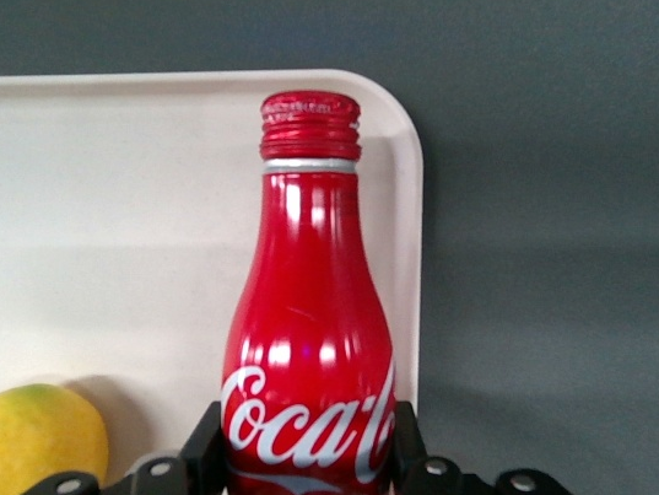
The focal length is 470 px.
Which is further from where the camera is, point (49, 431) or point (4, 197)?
point (4, 197)

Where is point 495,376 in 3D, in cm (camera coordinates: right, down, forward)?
(6.5, 5.0, 18.2)

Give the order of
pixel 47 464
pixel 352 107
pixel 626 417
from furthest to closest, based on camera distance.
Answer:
1. pixel 626 417
2. pixel 47 464
3. pixel 352 107

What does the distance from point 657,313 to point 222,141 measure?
0.18 m

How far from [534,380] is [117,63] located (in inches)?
8.08

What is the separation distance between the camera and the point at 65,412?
0.17 m

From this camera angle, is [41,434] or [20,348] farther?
[20,348]

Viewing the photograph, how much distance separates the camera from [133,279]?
192 millimetres

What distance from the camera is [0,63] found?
0.19 metres

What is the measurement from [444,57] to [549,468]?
0.539 ft

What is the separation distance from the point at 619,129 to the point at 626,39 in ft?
0.10

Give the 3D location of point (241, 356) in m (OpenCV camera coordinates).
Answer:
(-0.023, 0.029, 0.124)

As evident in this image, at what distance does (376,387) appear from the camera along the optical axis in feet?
0.40

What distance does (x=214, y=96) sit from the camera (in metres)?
0.18

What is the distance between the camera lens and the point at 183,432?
7.60 inches

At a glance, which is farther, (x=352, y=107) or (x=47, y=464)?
(x=47, y=464)

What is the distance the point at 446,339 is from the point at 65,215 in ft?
0.53

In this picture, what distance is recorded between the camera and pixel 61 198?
192mm

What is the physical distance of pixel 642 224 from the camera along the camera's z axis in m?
0.17

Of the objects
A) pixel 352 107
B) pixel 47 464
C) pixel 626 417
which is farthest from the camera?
pixel 626 417

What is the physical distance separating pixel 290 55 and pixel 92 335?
0.14 meters

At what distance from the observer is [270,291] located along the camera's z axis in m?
0.12

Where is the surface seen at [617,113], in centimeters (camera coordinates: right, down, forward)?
(10.6, -4.9, 17.3)
